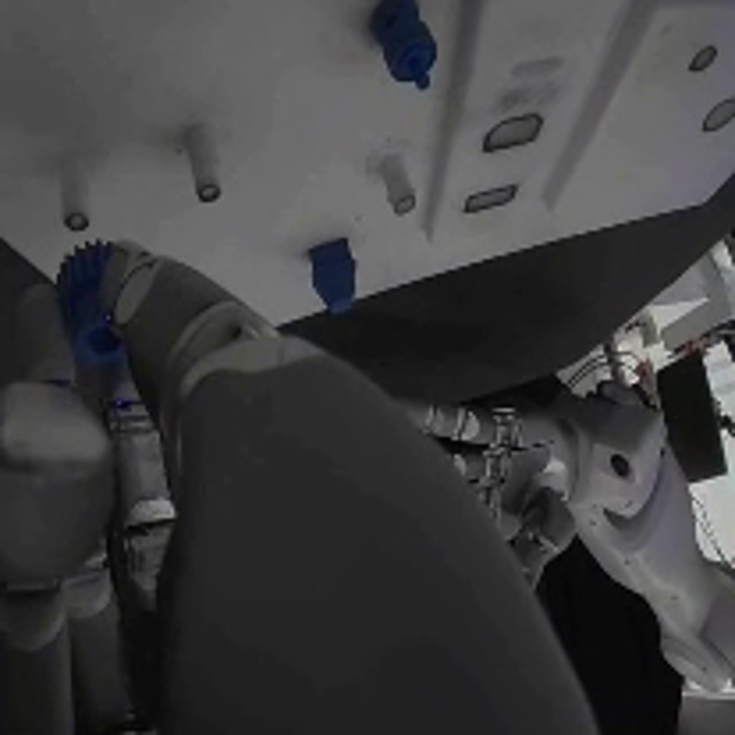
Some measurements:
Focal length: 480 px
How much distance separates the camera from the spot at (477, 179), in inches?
7.7

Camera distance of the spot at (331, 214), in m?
0.200

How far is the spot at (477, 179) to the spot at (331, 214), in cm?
6.2

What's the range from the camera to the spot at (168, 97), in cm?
11.9

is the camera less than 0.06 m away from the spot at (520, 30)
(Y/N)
N.

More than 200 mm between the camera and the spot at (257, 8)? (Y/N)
N.

